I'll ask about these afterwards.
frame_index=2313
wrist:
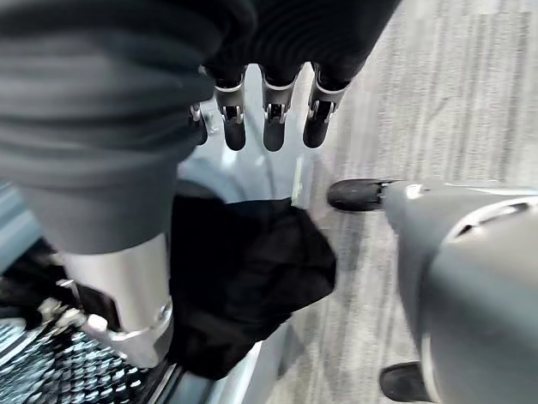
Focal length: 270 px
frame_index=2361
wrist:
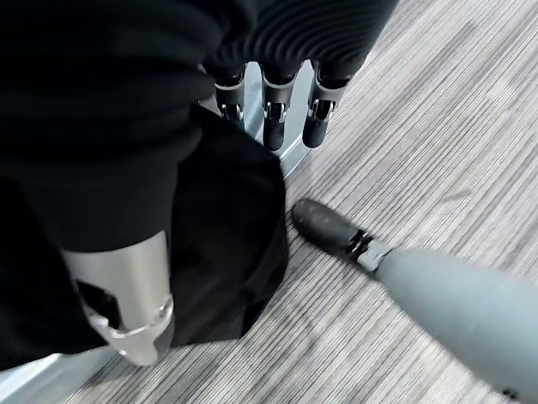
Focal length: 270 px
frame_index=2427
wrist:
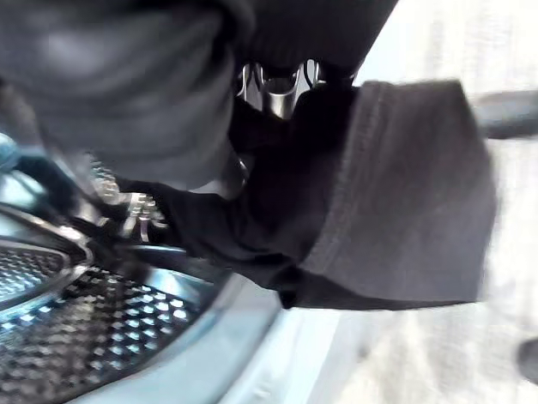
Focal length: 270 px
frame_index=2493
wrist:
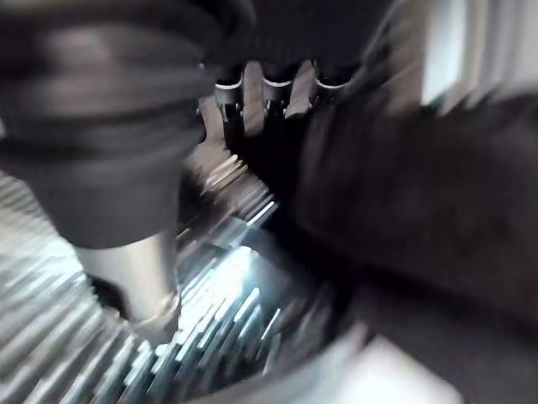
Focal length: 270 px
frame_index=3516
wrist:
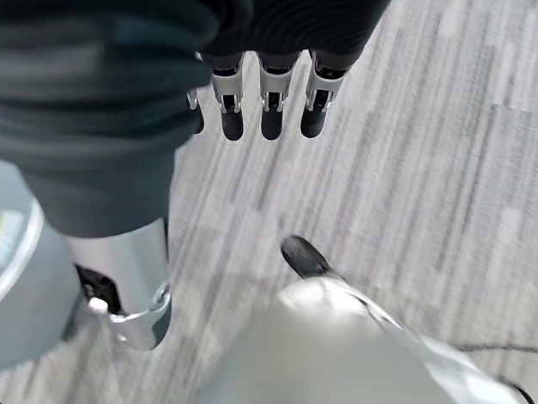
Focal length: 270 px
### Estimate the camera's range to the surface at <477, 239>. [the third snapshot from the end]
about 10.9 cm

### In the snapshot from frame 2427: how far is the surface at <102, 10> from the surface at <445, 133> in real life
about 9.4 cm

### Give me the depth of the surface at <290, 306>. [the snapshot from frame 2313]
about 29.7 cm

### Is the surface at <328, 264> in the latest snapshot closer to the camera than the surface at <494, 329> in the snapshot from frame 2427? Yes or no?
no

